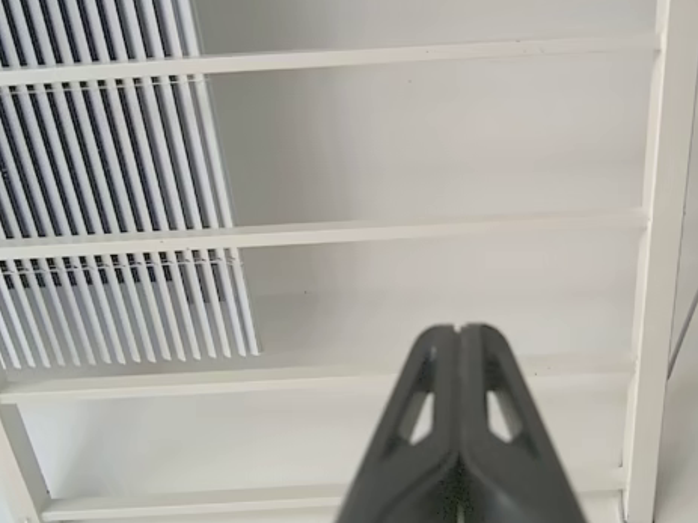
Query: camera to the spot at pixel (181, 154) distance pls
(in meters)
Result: About 0.86 meters
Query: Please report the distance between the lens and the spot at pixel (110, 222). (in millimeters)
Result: About 909 millimeters
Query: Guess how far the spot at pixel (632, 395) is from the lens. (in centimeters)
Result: About 91 centimeters
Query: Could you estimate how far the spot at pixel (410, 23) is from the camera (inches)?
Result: About 38 inches
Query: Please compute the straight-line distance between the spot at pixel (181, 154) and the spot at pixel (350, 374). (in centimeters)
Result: About 32 centimeters
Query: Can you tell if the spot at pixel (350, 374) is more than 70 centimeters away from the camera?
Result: Yes
